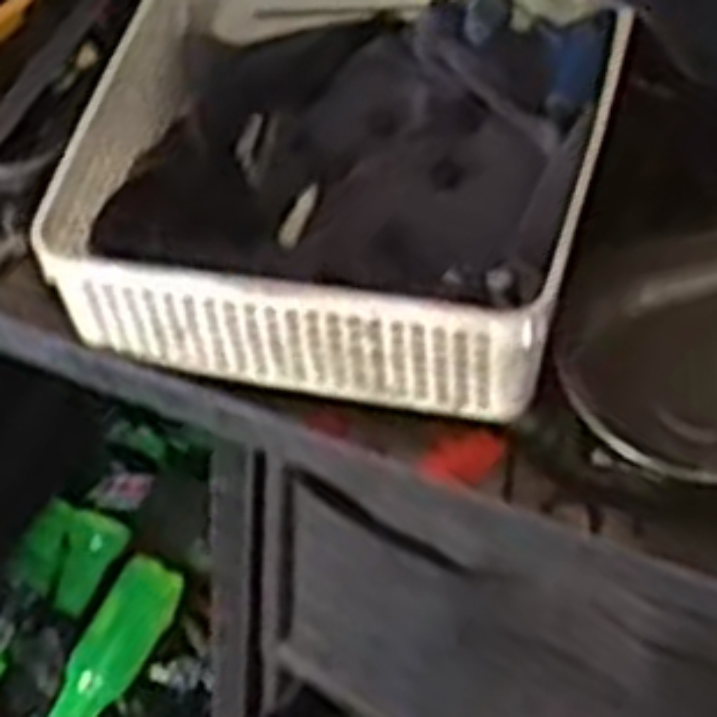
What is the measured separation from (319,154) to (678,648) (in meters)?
0.319

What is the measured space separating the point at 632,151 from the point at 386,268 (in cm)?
17.9

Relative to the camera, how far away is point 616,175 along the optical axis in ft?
3.133

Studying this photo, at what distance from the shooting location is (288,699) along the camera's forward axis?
1026 millimetres

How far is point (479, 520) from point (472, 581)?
2.56 inches

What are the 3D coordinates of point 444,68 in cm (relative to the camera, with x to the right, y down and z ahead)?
(4.7, -16.0, 92.7)

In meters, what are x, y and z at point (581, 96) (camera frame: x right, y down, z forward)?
(0.120, -0.141, 0.906)

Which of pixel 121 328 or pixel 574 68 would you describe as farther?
pixel 574 68

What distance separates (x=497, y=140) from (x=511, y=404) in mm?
190

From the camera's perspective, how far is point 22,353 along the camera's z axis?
2.744 feet

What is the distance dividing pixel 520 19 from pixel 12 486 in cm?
69.4

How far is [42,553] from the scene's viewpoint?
1471 millimetres

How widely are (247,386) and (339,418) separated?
4.8 cm

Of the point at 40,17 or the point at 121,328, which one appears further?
the point at 40,17

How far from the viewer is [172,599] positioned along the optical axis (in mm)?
1454

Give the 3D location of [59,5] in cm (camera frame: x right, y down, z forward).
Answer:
(-16.0, -18.9, 90.2)

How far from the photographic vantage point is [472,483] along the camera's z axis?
0.810m

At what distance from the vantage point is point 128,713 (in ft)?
4.758

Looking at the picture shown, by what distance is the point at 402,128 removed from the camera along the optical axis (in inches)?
35.93

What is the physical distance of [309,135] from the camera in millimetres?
907
